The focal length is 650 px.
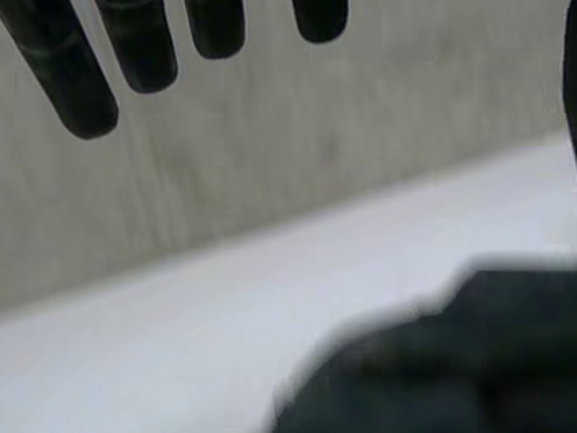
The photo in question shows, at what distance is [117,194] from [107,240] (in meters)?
0.048

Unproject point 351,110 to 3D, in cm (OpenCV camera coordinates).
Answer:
(7.5, -12.5, 76.8)

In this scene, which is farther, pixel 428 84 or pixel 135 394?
pixel 428 84

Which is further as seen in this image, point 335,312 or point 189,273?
point 189,273

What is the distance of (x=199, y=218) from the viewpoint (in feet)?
2.326

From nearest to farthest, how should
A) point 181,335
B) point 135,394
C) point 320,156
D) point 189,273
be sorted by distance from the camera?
point 135,394 < point 181,335 < point 189,273 < point 320,156

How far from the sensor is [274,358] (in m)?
0.407

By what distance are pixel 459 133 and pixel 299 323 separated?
47.9 centimetres

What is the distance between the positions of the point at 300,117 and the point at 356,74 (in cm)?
8.8

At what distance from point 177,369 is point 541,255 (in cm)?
27.9

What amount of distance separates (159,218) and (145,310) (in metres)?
0.155

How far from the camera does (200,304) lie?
1.781 ft

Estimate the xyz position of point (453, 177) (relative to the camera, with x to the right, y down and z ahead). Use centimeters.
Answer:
(20.6, -4.8, 79.8)

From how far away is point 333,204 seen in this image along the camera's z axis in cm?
77.7

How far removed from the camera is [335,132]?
763 mm

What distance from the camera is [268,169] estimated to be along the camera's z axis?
73.4cm

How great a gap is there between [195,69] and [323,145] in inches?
6.72

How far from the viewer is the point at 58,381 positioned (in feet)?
1.479

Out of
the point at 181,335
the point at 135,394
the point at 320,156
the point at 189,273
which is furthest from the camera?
the point at 320,156

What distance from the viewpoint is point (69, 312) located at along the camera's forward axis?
605 mm

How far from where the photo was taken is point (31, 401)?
1.401 ft

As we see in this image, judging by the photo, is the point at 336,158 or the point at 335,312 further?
the point at 336,158

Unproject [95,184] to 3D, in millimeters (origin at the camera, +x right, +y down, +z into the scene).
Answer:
(-192, -31, 660)
